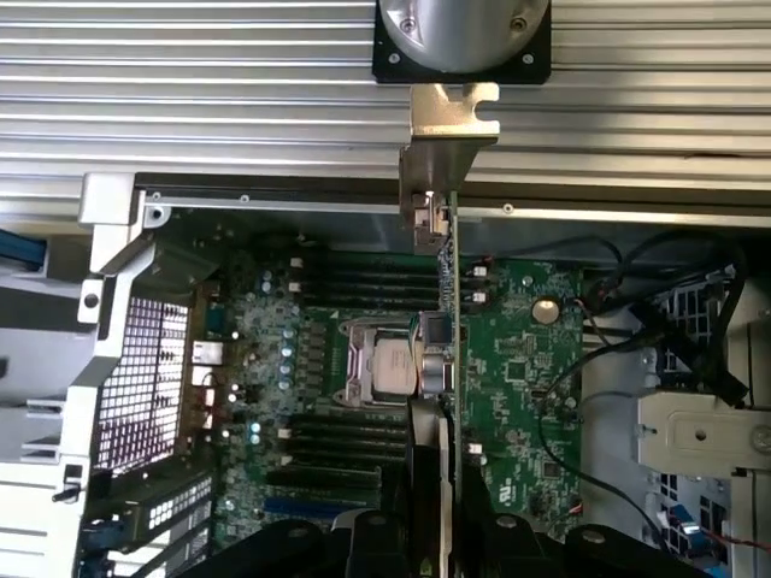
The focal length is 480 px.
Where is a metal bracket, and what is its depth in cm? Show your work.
Position in the image: (692, 434)
Endpoints: (701, 475), (707, 395)
Size in pixels = √((707 - 701)² + (475 - 395)²) = 80 px
Real size ≈ 4.6 cm
Distance from the camera = focal length · real size / size in pixels = 480 · 4.6 / 80 = 27.6 cm
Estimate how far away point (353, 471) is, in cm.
37.2
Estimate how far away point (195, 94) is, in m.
0.452
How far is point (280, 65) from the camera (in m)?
0.449
